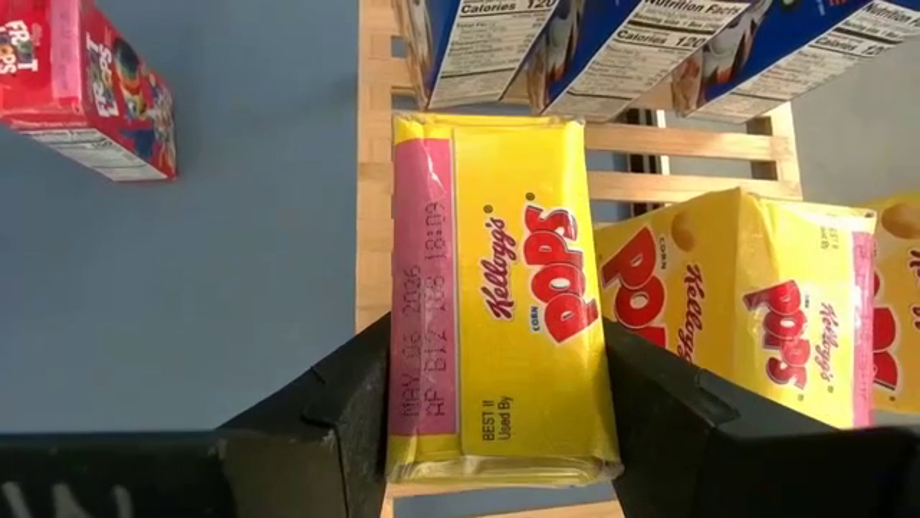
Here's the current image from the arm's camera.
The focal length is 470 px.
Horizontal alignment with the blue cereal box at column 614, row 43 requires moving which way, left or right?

Right

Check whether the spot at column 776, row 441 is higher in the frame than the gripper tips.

No

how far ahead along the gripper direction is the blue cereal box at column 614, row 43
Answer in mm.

Roughly 92 millimetres

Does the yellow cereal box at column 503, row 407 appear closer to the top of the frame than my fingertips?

No

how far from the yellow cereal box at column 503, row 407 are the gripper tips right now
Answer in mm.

Roughly 31 millimetres

